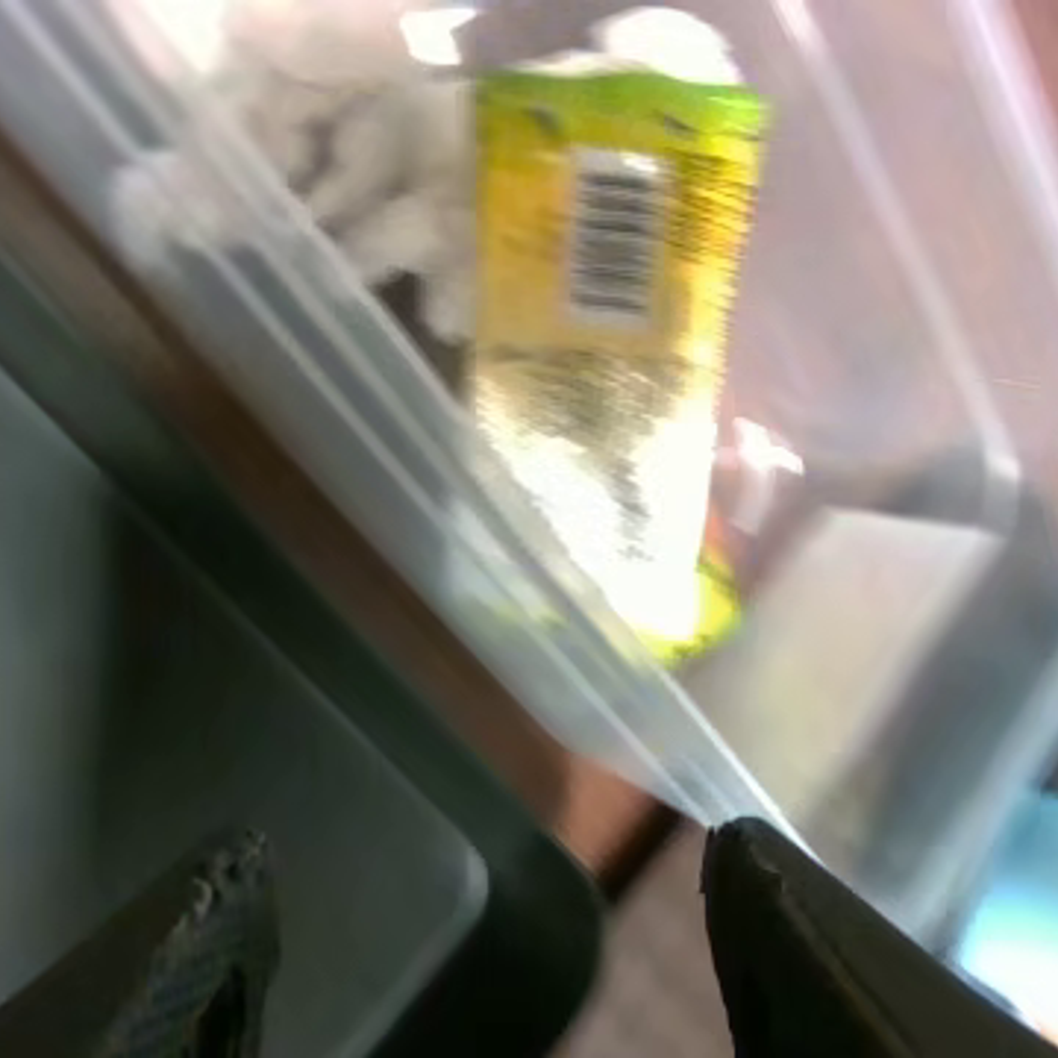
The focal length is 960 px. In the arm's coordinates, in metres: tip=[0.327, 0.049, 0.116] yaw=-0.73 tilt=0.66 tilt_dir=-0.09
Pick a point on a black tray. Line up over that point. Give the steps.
Black tray: pixel (101, 695)
Where the gripper would land: (172, 651)
Error right in the picture ≈ -0.014 m
Error up in the picture ≈ -0.007 m
Picture right, in the arm's axes = (cos(yaw), sin(yaw)) = (cos(-0.73), sin(-0.73)) = (0.745, -0.667)
Picture up, in the arm's axes = (-sin(yaw), cos(yaw)) = (0.667, 0.745)
Move = error right × picture right + error up × picture up = -0.014 × (0.745, -0.667) + (-0.007) × (0.667, 0.745) = (-0.015, 0.004) m
Goal = tip + move = (0.327, 0.049) + (-0.015, 0.004) = (0.312, 0.053) m
Distance to move = √((-0.015)² + 0.004²) = 0.016 m
Lined up before moving (within 0.02 m)? 0.016 < 0.02, so yes
